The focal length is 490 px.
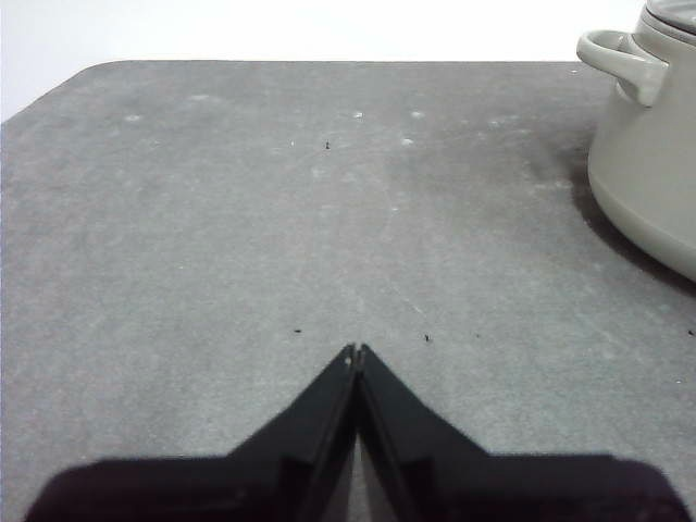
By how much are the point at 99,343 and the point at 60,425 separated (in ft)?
0.163

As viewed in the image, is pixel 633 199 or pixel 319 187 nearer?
pixel 633 199

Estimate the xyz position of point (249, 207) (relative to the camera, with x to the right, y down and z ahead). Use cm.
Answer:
(-8.0, -4.1, 37.1)

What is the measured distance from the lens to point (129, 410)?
0.229 metres

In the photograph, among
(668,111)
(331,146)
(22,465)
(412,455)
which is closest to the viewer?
(412,455)

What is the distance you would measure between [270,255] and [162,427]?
0.132 metres

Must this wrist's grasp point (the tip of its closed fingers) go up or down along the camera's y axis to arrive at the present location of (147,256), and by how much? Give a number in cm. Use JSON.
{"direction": "up", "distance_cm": 3.0}

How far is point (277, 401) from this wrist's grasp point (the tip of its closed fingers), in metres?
0.114

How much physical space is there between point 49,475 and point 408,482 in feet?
0.656

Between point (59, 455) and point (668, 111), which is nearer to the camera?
point (59, 455)

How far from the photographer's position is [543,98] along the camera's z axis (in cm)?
55.9

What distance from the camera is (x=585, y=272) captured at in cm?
31.2

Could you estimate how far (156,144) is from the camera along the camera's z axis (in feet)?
1.501

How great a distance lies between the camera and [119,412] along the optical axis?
8.99 inches

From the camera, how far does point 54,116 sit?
510 millimetres

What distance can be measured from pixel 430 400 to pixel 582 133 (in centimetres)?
36.4

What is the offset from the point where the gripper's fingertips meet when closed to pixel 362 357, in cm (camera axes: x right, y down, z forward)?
(0.2, -0.3, -1.2)

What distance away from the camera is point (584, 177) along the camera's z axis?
409mm

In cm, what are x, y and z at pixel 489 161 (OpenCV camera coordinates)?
(11.7, -8.8, 43.4)

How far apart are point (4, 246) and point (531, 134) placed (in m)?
0.445

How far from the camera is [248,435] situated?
0.718ft

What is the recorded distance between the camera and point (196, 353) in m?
0.256

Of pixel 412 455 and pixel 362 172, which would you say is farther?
pixel 362 172

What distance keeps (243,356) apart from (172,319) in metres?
0.051

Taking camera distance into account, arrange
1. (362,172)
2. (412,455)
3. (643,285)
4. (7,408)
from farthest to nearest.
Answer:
(362,172)
(643,285)
(7,408)
(412,455)

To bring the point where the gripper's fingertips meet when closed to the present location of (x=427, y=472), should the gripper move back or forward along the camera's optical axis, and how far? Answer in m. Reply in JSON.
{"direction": "back", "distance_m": 0.076}

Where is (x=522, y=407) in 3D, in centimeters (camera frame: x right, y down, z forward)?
(7.8, 6.8, 23.2)
